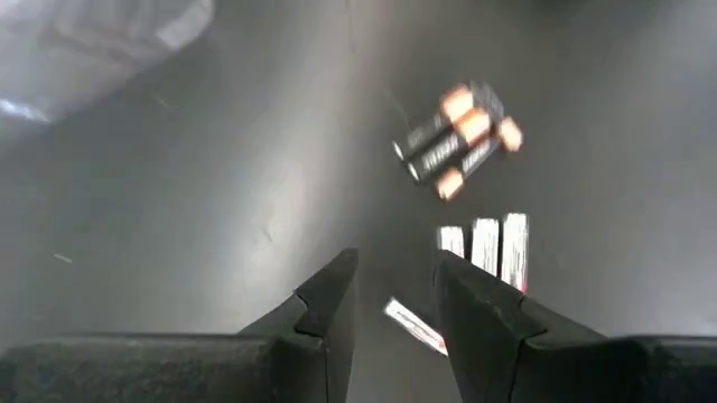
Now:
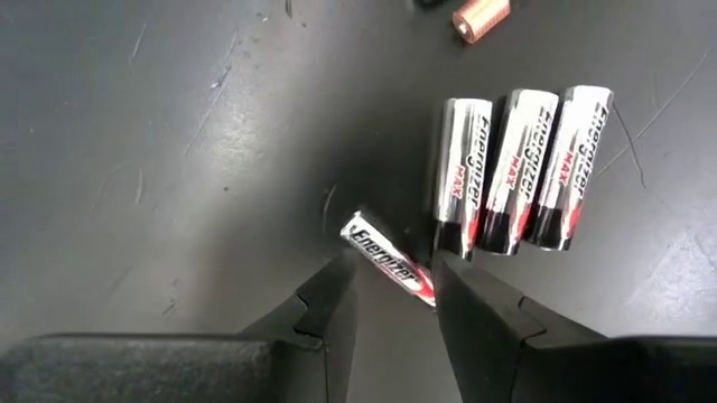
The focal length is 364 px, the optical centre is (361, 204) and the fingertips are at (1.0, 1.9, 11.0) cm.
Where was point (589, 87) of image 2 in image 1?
[515, 214]
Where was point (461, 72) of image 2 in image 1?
[443, 215]
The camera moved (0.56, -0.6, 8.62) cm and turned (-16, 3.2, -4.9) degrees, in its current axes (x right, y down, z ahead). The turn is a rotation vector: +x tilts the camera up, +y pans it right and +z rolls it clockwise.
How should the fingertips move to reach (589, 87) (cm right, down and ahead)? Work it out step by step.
Same point in image 1: (515, 214)
Lens distortion: small
Without the rotation = (515, 214) rotated by (16, -3.2, 4.9) degrees = (498, 124)
Disparity in x = 498 - 589 = -91 px
Pixels from centre = 498 - 361 = 137 px
Depth = (focal length * move right - pixels from centre * move ahead) / disparity = (364 * 0.56 - 137 * 8.62) / (-91) = (203.84 - 1180.94) / (-91) = -977.1 / (-91) = 10.7 cm
Right of the camera = (x - centre x) * depth / focal length = (589 - 361) * 10.7 / 364 = 6.7 cm
Down from the camera = (y - centre y) * depth / focal length = (87 - 204) * 10.7 / 364 = -3.4 cm
From the fingertips = (right, down, depth) - fingertips = (6.7, -3.4, 10.7) - (1.0, 1.9, 11.0) = (5.7, -5.3, -0.3) cm
Would the fingertips close on that exact spot? no
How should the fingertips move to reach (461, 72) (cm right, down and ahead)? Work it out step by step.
Same point in image 1: (443, 215)
Lens distortion: small
Without the rotation = (443, 215) rotated by (16, -3.2, 4.9) degrees = (427, 118)
Disparity in y = 118 - 72 = 46 px
Pixels from centre = 118 - 204 = -86 px
Depth = (focal length * move down - pixels from centre * move ahead) / disparity = (364 * (-0.6) - (-86) * 8.62) / 46 = (-218.4 - (-741.32)) / 46 = 522.92 / 46 = 11.4 cm
Right of the camera = (x - centre x) * depth / focal length = (461 - 361) * 11.4 / 364 = 3.1 cm
Down from the camera = (y - centre y) * depth / focal length = (72 - 204) * 11.4 / 364 = -4.1 cm
From the fingertips = (right, down, depth) - fingertips = (3.1, -4.1, 11.4) - (1.0, 1.9, 11.0) = (2.1, -6.0, 0.4) cm
Would the fingertips close on that exact spot? no
